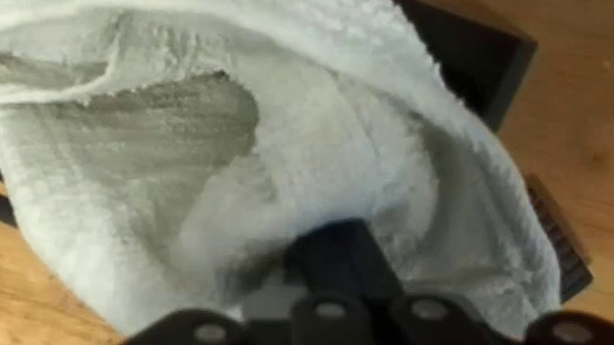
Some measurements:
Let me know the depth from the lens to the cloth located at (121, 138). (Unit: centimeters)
17.5 cm.

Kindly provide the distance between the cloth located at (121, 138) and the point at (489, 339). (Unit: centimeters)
8.5 cm.

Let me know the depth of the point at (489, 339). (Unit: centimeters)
12.6 cm.

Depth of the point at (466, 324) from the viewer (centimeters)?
13.0 cm.

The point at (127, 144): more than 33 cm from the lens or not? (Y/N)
N.

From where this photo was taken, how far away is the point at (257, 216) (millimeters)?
159 mm.

